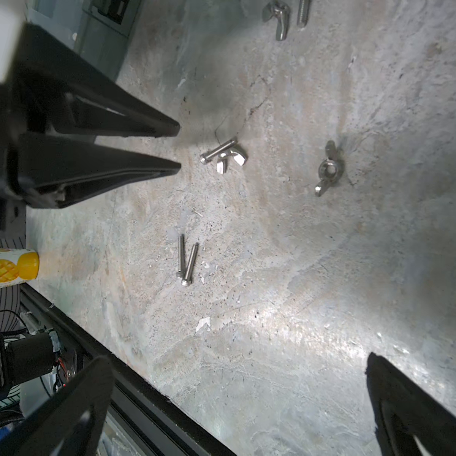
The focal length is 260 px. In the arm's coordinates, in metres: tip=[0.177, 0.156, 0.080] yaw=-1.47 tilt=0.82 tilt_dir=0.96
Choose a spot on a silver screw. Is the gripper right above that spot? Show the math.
Silver screw: pixel (187, 281)
Where the gripper would land: (316, 319)
Offset right in the picture ≈ -0.114 m
Offset up in the picture ≈ 0.009 m
Picture right, in the arm's axes = (cos(yaw), sin(yaw)) = (cos(-1.47), sin(-1.47)) = (0.101, -0.995)
Picture up, in the arm's axes = (-sin(yaw), cos(yaw)) = (0.995, 0.101)
Move = offset right × picture right + offset up × picture up = -0.114 × (0.101, -0.995) + 0.009 × (0.995, 0.101) = (-0.003, 0.114) m
New position = tip + move = (0.177, 0.156) + (-0.003, 0.114) = (0.174, 0.270) m
Distance to move = √((-0.003)² + 0.114²) = 0.114 m
Lined up (within 0.02 m)? 0.114 ≥ 0.02, so no
